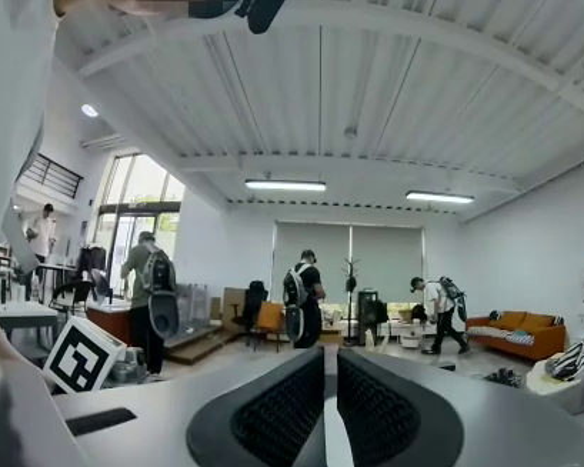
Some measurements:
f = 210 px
[request] What is the depth value of point column 460, row 123? (in m) Digits only.
[reply] 1.77
[request] So which is further, point column 197, row 322 or point column 447, row 169?
[reply] point column 197, row 322
[request] Please report the distance between the lens and point column 162, row 342. (in m) Digits only.
[reply] 1.96
[request] When you look at this photo, can you tell me which of the two, point column 279, row 116 or point column 363, row 57, is positioned farther away from the camera that took it?
[reply] point column 279, row 116
[request] Point column 390, row 329 closer than 2 m to the lens? Write 1 for yes and 0 for no.
[reply] 0
